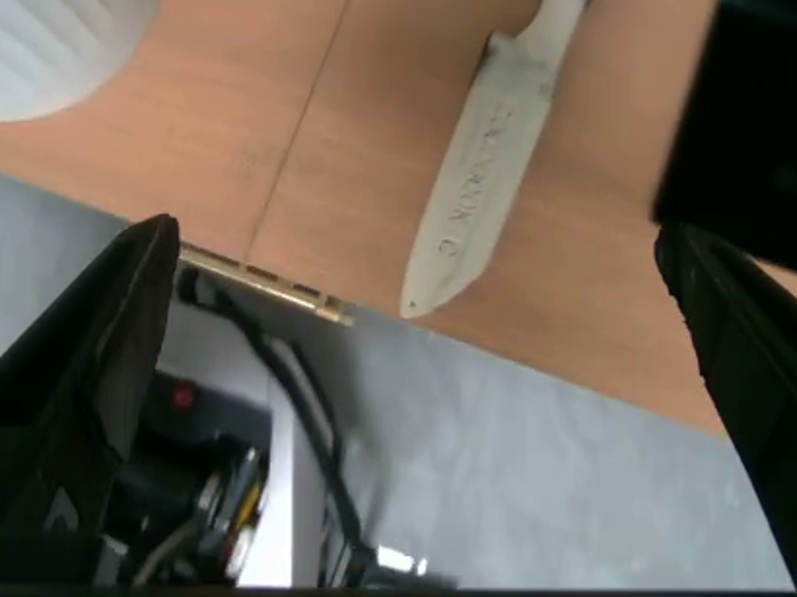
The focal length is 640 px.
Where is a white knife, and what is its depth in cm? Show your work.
Location: (506, 107)
Edge pixels: (468, 93), (542, 122)
Size in the image = √((542 − 468)² + (122 − 93)²) = 79 px
Actual size ≈ 4.4 cm
Distance from the camera = focal length × actual size ÷ size in the image = 640 × 4.4 ÷ 79 = 35.6 cm
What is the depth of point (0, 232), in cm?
121.6
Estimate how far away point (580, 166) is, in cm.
35.8
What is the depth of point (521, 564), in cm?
106.7
